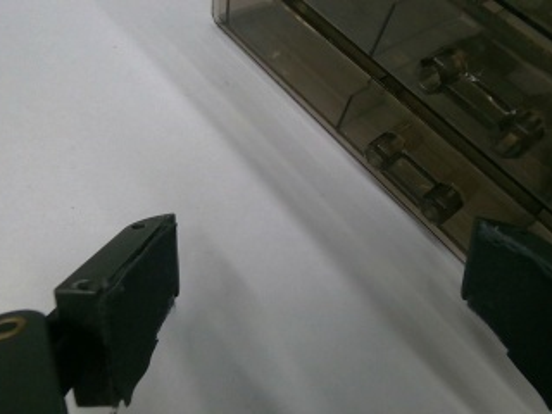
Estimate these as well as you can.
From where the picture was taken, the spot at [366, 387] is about 0.10 meters away.
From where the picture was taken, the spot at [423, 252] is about 0.13 meters away.
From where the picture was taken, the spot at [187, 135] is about 0.14 meters away.
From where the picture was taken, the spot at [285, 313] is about 0.11 meters away.
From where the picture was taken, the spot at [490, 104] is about 0.09 meters away.
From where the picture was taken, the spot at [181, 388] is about 0.10 meters away.
